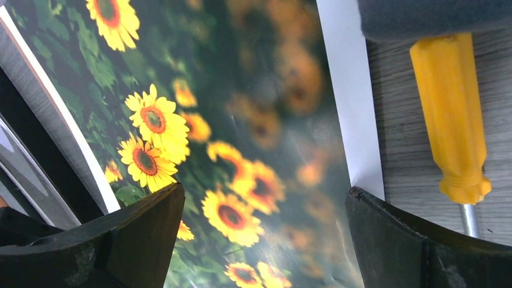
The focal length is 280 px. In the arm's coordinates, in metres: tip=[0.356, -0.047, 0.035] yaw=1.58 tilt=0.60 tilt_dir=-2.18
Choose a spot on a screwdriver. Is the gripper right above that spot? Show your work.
Screwdriver: pixel (441, 54)
Where the gripper would land: (284, 168)
Offset right in the image ≈ 0.064 m
Offset up in the image ≈ 0.075 m
Image right, in the arm's axes = (cos(yaw), sin(yaw)) = (cos(1.58), sin(1.58)) = (-0.009, 1.000)
Image up, in the arm's axes = (-sin(yaw), cos(yaw)) = (-1.000, -0.009)
Move = offset right × image right + offset up × image up = 0.064 × (-0.009, 1.000) + 0.075 × (-1.000, -0.009) = (-0.076, 0.063) m
Target = tip + move = (0.356, -0.047) + (-0.076, 0.063) = (0.280, 0.016) m
Distance to move = √((-0.076)² + 0.063²) = 0.099 m
Lined up (within 0.02 m)? 0.099 ≥ 0.02, so no
